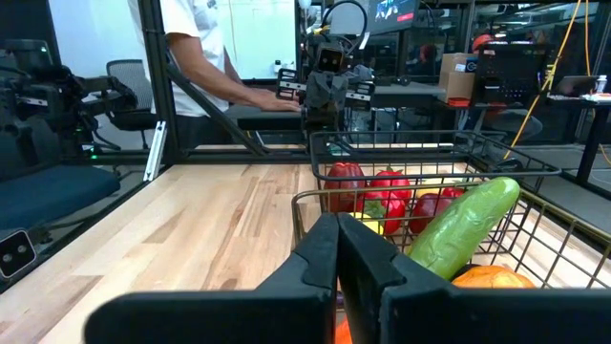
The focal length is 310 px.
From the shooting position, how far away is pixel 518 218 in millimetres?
503

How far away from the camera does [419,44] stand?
3.46 meters

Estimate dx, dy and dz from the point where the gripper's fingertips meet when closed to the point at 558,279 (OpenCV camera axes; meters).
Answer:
(0.282, 0.106, 0.253)

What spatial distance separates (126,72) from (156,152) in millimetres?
3043

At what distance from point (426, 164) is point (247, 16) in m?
2.94

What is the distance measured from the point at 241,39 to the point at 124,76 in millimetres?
1250

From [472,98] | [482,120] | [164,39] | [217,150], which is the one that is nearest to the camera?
[164,39]

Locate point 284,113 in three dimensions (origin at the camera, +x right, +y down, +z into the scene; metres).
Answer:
(-0.088, -0.213, 1.092)

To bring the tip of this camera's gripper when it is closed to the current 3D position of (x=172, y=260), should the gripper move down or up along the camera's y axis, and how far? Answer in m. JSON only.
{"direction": "down", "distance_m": 0.095}

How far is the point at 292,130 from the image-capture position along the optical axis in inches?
43.49

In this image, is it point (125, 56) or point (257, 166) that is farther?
point (125, 56)

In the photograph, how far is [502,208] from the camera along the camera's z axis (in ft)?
0.94

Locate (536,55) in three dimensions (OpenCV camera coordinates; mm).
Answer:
(1550, -808, 2104)

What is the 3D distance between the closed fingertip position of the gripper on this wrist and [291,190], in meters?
0.51

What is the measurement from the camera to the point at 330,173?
49.8cm

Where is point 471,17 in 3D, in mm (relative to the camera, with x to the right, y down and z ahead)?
(1723, -1669, 3285)

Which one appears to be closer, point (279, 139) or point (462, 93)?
point (279, 139)

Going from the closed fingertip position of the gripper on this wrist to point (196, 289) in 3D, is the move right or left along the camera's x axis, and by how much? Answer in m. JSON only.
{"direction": "left", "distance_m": 0.141}

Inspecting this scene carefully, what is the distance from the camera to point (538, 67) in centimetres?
213.0

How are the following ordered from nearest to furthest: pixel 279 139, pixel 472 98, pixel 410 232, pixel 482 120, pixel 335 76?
pixel 410 232 < pixel 335 76 < pixel 279 139 < pixel 472 98 < pixel 482 120

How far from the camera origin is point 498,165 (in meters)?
0.66

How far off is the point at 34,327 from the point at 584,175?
351.4 centimetres

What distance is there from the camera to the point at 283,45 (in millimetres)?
3196

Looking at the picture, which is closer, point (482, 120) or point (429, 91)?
point (429, 91)

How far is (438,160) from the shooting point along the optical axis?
0.78 meters

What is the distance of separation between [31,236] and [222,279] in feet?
0.90

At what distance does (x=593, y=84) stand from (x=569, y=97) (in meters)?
0.14
